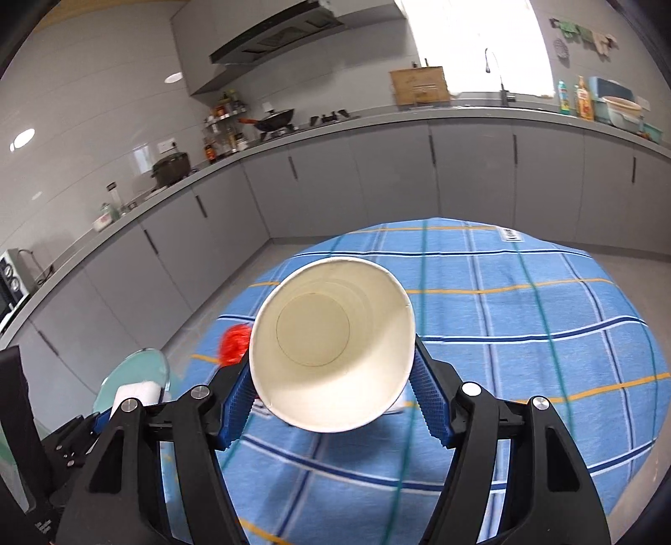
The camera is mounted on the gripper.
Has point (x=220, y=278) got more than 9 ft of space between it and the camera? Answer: no
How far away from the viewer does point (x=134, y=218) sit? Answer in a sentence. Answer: The depth is 3.3 ft.
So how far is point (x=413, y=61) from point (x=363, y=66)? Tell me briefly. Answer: 1.2 ft or so.
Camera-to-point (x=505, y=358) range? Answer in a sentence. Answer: It's roughly 0.7 ft from the lens.
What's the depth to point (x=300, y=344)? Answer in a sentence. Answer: The depth is 0.4 ft.
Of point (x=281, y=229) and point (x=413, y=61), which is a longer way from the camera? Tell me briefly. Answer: Point (x=281, y=229), by depth.
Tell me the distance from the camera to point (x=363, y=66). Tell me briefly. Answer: Somewhere near 4.5 ft.
